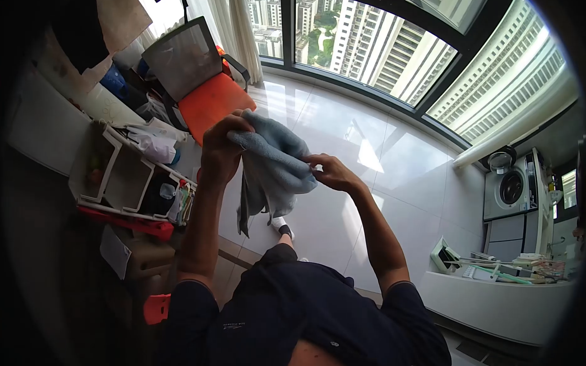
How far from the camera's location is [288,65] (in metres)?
1.529

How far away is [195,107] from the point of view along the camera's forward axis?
1169 mm

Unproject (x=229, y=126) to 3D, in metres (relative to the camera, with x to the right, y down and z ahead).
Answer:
(-0.089, -0.079, 0.253)

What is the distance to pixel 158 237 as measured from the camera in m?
0.961

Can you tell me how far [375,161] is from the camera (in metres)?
1.482

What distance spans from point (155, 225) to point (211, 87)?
102.1 centimetres

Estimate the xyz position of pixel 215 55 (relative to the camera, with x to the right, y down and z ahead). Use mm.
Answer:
(-533, -866, 1032)

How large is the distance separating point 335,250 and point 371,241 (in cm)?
90.6

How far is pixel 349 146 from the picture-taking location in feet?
7.452

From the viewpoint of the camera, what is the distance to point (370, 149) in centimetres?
152.7

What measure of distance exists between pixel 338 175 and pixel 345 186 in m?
0.032

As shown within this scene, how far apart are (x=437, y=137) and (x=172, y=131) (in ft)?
7.003

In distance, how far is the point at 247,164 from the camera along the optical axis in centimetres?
34.1

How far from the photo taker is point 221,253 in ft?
4.191

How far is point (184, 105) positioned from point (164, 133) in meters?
0.506

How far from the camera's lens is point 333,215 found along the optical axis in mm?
1210

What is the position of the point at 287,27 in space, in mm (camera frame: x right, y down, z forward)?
(-49, -1197, 1130)

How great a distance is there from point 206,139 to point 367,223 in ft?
1.199
